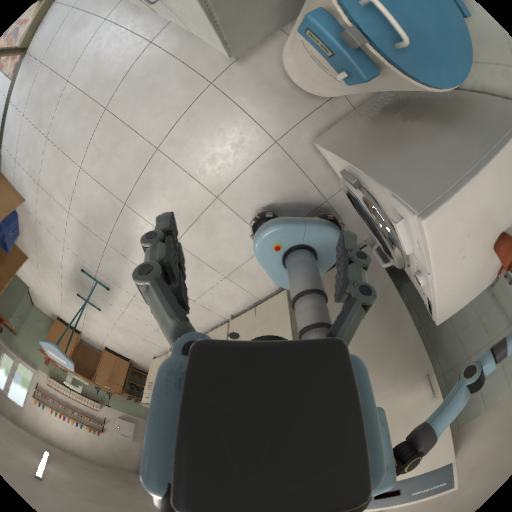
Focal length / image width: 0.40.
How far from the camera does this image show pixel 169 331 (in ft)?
0.216

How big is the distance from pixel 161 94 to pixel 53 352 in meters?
2.035

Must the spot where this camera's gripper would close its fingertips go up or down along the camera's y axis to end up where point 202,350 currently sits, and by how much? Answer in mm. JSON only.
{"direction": "down", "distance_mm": 31}

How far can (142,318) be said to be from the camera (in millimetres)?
2002

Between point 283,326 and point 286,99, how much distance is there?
1334mm

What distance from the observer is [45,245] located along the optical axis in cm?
132.7

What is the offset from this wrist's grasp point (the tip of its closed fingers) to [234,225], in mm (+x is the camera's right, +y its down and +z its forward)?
(-137, -177, 1109)

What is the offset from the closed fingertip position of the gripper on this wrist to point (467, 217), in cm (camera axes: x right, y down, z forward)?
(42.7, -6.5, 10.0)

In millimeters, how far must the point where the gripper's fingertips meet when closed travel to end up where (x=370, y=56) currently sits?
417

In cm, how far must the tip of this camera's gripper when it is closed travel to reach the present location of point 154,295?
8.8

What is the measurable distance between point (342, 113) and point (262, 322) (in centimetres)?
145.3

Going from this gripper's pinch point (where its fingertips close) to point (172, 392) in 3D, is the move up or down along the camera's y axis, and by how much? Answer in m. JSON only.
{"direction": "down", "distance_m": 0.050}

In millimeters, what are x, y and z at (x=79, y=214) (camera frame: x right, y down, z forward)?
(-1389, -327, 1148)

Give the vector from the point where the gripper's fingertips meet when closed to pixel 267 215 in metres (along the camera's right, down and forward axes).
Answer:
(0.058, -0.199, 0.902)

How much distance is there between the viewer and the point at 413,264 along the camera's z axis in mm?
526

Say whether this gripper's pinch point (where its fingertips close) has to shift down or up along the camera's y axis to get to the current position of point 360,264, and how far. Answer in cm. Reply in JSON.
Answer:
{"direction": "down", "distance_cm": 1.8}

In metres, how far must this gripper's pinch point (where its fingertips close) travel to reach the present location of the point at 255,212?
1.080

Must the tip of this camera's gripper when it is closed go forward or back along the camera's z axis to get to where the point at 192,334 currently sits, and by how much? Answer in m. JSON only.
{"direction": "back", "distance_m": 0.084}

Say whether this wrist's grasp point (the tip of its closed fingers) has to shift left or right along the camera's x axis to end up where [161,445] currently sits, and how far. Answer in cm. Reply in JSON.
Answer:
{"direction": "left", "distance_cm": 2.6}

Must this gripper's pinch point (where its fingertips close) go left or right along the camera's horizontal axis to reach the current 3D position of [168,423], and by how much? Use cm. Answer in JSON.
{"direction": "left", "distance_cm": 2.5}
